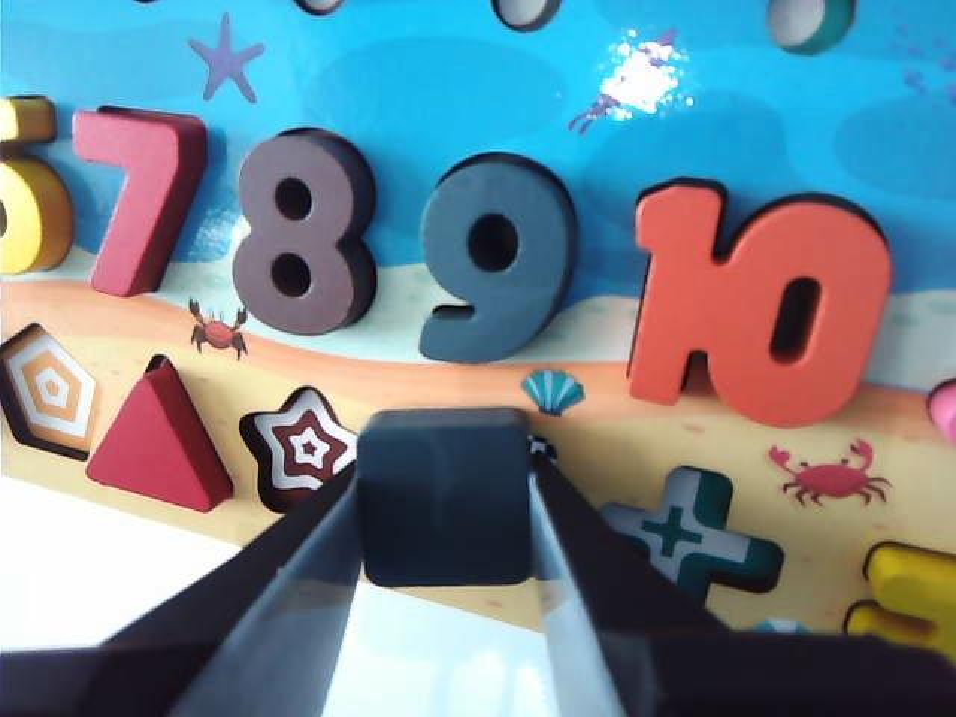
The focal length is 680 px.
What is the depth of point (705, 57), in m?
0.11
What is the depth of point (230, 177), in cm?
13.9
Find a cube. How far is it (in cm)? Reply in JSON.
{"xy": [445, 498], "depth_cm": 12.6}
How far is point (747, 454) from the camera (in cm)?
12.6
